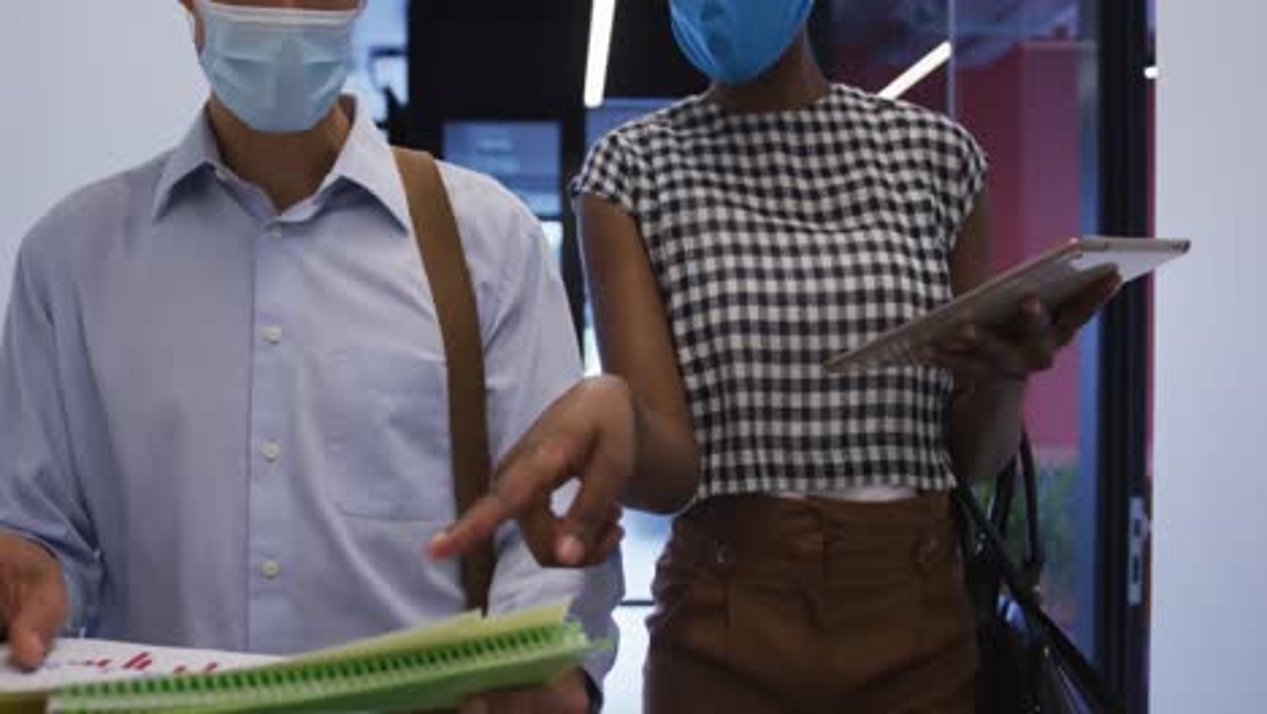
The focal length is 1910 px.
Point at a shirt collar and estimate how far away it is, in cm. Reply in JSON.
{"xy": [347, 166], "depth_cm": 151.9}
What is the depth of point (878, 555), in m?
1.565
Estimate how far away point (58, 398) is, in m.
1.482
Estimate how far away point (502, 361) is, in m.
1.518
